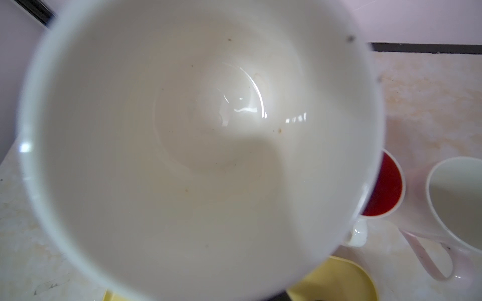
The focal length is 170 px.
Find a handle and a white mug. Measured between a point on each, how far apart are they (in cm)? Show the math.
Handle: at (357, 236), depth ≈ 19.2 cm
White mug: at (382, 205), depth ≈ 19.4 cm
Difference in the image plane ≈ 4.5 cm
Depth difference = 19.4 - 19.2 = 0.2 cm
Distance = √(difference in the image plane² + depth difference²) = √(4.5² + 0.2²) = 4.5 cm
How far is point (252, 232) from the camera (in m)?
0.075
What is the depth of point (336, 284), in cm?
22.8
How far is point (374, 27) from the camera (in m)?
0.337
